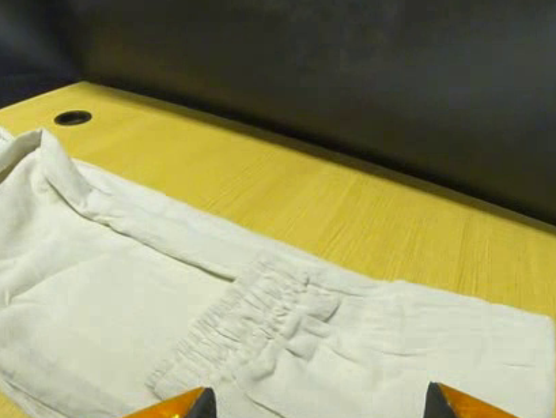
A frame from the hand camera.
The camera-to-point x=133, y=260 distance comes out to 34.8 centimetres.
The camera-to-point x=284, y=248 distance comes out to 39.3 centimetres.
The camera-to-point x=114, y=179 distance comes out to 44.4 centimetres.
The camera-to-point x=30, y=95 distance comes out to 68.0 centimetres.
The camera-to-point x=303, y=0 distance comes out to 44.2 centimetres.
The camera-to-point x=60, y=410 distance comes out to 21.5 centimetres.
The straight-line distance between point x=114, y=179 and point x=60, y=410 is 29.0 centimetres.
